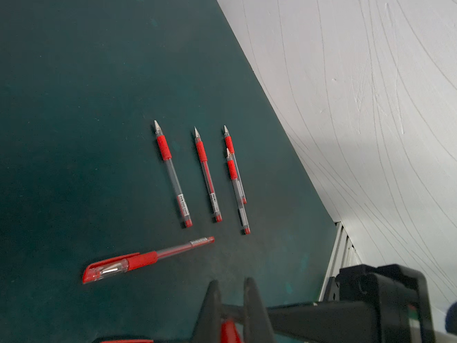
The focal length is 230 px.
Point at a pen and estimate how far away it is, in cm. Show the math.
Pixel: (198, 141)
Endpoints: (195, 128), (218, 221)
Span in pixels = sqrt((218 - 195)**2 + (221 - 128)**2) = 96 px
Actual span ~ 13.4 cm
Distance from the camera = focal length * actual span / span in pixels = 230 * 13.4 / 96 = 32.1 cm
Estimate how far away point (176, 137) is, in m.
0.33
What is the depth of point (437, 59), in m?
0.47
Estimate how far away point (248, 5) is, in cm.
65.4
